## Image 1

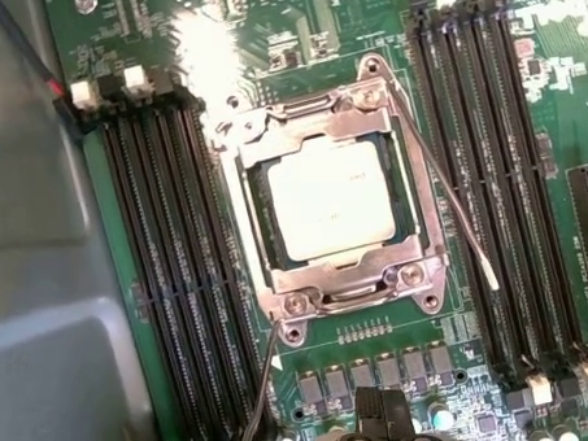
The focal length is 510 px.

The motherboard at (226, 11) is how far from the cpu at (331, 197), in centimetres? around 8.4 cm
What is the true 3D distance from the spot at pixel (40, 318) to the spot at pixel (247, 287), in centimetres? around 7.2 cm
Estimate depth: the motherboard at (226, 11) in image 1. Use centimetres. around 20.5 cm
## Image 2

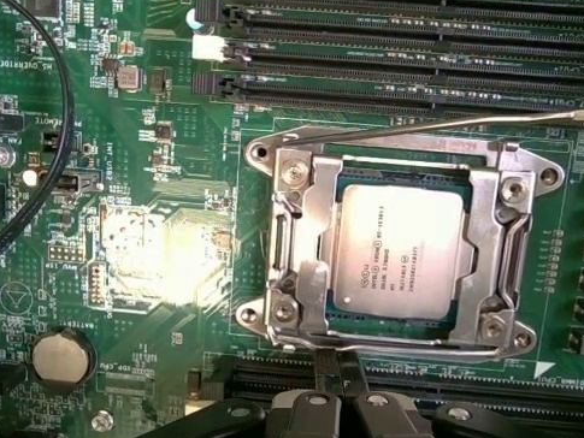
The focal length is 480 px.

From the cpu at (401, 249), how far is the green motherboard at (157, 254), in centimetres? around 8.3 cm
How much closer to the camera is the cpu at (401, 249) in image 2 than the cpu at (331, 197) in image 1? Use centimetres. 4.2 cm
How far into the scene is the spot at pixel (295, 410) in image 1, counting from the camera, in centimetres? around 20.2 cm
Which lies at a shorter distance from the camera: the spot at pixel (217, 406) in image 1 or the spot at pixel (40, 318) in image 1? the spot at pixel (40, 318) in image 1
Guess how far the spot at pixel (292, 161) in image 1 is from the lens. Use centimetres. around 19.4 cm
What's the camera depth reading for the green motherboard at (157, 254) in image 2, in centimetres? around 16.4 cm
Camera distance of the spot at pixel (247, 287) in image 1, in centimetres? around 20.4 cm
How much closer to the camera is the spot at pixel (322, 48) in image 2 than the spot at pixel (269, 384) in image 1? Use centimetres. 5.4 cm
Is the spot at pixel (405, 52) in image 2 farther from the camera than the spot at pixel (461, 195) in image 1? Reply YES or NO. NO
